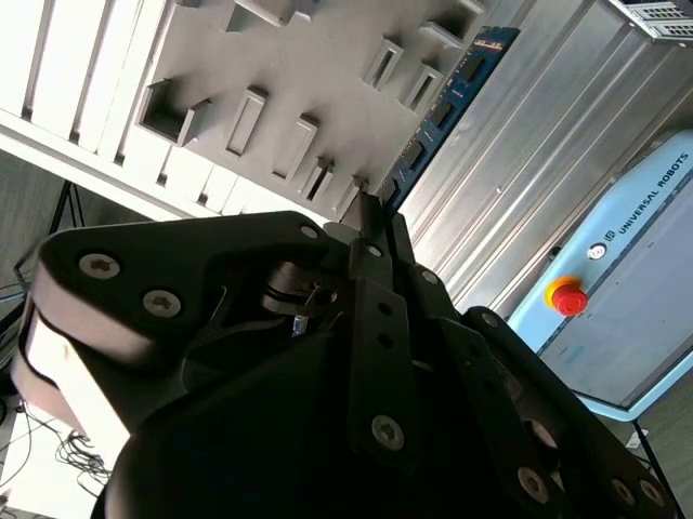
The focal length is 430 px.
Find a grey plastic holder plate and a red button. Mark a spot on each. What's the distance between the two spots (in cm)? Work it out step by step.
Grey plastic holder plate: at (295, 97), depth ≈ 35.1 cm
Red button: at (569, 300), depth ≈ 39.2 cm
Offset across the image ≈ 30.0 cm
Depth offset = 39.2 - 35.1 = 4.1 cm
Distance = √(offset across the image² + depth offset²) = √(30.0² + 4.1²) = 30.3 cm
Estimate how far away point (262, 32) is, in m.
0.327
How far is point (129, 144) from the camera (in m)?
0.377
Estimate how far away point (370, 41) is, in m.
0.333
